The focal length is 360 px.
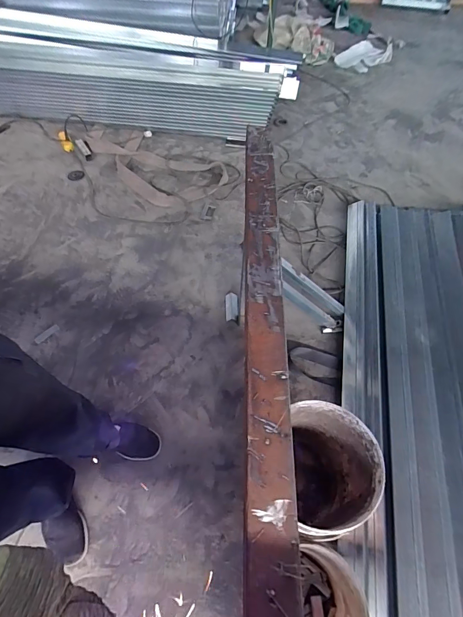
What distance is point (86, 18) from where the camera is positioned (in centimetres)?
147.1

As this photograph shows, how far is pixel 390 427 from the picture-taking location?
126.5 centimetres

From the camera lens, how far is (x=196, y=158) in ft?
6.457

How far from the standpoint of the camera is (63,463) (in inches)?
43.34

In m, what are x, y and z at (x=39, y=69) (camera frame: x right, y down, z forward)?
(-0.976, -1.213, 1.808)

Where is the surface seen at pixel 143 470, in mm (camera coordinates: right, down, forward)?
(-290, 531, 1170)

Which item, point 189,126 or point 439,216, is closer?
point 439,216

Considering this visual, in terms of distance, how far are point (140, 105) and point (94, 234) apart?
34.56 inches

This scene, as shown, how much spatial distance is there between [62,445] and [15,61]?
6.635ft

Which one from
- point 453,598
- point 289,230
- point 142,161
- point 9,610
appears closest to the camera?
point 9,610

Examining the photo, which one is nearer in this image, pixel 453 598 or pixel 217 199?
pixel 453 598

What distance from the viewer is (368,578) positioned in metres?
1.039

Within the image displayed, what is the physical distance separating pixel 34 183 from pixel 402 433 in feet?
6.673

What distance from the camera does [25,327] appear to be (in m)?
1.423

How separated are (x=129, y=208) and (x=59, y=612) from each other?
5.528ft

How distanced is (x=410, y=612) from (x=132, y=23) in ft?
7.706

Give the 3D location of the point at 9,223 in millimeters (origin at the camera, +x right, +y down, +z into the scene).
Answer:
(-1053, -401, 1686)

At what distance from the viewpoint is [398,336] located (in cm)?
137.7

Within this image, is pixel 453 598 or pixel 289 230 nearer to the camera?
pixel 453 598

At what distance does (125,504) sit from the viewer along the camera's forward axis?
111.6 cm

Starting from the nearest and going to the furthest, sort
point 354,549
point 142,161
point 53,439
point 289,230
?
point 53,439
point 354,549
point 289,230
point 142,161

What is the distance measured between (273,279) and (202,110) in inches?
64.18

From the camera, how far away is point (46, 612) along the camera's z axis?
0.315 meters
